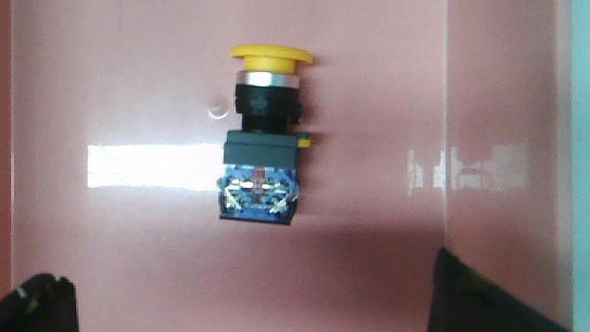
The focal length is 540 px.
Input: aligned with the button located at 263,137 within 1.8 centimetres? Return a boolean.
Output: True
Input: Report the distance the button located at 263,137 lies ahead of the fingertips along the gripper's heading. No need to be exact.
Output: 13 centimetres.
